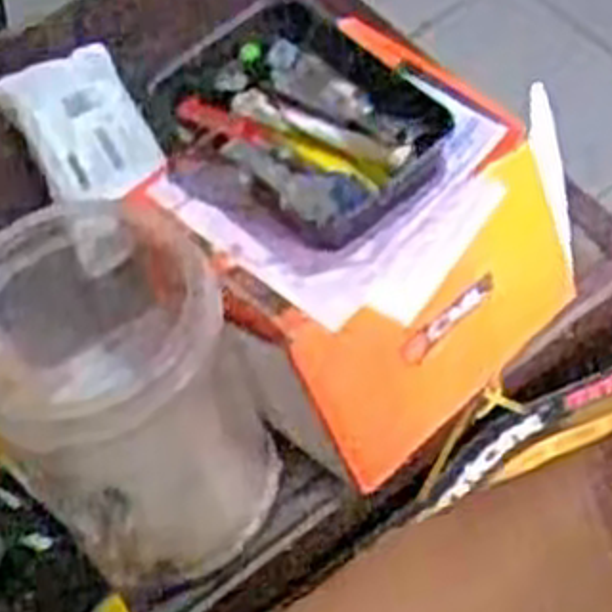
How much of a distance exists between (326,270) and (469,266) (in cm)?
9.1

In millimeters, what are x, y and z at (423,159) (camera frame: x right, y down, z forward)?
(68, -85, 884)

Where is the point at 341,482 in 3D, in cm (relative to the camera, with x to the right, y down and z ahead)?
(2.2, 10.8, 94.6)

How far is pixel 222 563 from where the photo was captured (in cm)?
90.8

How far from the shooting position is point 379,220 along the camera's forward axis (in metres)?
0.877

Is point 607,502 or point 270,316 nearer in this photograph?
point 607,502

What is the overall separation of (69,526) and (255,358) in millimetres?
142

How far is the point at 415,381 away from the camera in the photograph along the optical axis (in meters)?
0.924

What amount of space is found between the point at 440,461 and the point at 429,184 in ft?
0.667

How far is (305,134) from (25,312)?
0.208 m

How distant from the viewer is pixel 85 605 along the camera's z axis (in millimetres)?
877

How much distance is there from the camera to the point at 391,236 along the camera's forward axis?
87.8 cm

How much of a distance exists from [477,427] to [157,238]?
0.269 metres

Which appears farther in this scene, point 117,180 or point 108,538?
point 117,180

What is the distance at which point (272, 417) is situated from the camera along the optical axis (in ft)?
3.036

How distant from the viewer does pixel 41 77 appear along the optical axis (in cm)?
114.5

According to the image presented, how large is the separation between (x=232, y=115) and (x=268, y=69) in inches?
1.65

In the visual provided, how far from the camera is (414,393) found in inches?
36.56

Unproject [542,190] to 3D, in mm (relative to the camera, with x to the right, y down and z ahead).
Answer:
(144, -70, 922)

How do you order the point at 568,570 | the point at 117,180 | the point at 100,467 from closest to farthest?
the point at 568,570 < the point at 100,467 < the point at 117,180

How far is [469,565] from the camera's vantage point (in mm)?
478

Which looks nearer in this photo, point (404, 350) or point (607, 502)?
point (607, 502)

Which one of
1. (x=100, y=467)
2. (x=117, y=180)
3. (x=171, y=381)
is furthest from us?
(x=117, y=180)
